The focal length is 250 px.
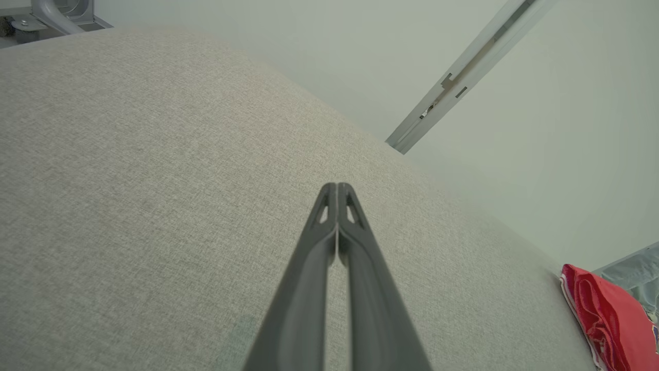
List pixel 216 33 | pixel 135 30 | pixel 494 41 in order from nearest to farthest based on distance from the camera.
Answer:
1. pixel 135 30
2. pixel 494 41
3. pixel 216 33

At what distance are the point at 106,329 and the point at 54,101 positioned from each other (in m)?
0.185

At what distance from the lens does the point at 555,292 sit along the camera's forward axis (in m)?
0.433

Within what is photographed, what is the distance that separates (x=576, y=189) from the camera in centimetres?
76.3

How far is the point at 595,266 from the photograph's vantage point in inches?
36.37

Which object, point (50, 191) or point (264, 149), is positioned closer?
point (50, 191)

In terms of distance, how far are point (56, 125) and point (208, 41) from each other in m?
0.271

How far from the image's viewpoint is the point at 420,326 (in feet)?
0.751

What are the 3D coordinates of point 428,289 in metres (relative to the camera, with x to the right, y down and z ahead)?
(0.103, 0.119, 0.261)

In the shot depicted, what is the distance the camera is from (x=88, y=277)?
0.457 feet

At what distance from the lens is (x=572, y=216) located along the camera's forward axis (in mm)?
820

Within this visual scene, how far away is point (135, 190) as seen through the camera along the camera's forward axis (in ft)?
0.588

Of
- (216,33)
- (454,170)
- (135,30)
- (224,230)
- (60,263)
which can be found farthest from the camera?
(454,170)

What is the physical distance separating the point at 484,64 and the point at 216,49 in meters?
0.621

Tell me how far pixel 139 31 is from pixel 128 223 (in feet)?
0.979

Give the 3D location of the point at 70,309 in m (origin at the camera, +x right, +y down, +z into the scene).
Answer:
(-0.143, 0.073, 0.128)

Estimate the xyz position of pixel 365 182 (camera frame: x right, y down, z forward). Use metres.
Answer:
(0.047, 0.008, 0.327)

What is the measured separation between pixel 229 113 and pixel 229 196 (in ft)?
0.381

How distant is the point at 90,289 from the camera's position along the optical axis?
0.450 ft

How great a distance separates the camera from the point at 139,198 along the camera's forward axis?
178mm

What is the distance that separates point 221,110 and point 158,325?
21.4 centimetres

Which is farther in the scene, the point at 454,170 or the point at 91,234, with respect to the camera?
the point at 454,170

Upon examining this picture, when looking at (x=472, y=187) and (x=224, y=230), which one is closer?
(x=224, y=230)
